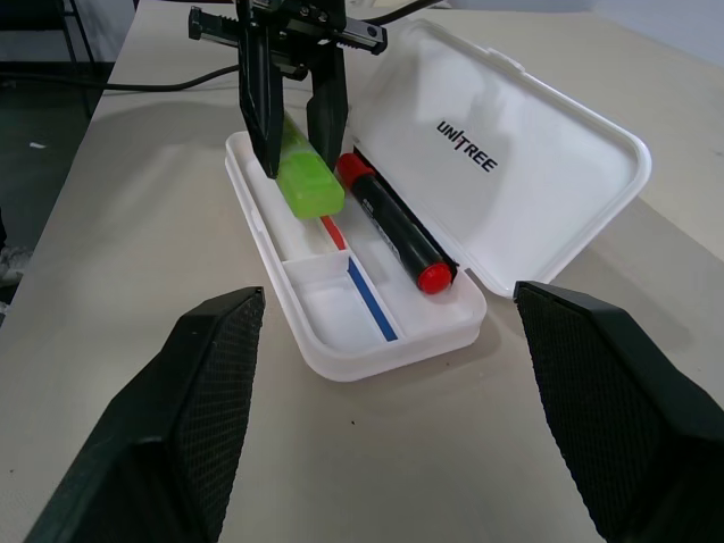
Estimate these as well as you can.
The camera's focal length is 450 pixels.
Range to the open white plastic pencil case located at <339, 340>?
204mm

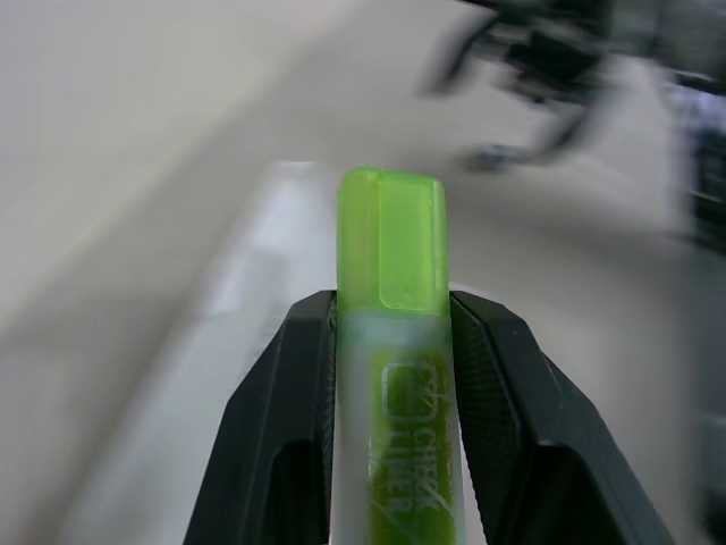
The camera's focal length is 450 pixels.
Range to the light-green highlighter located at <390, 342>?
85mm

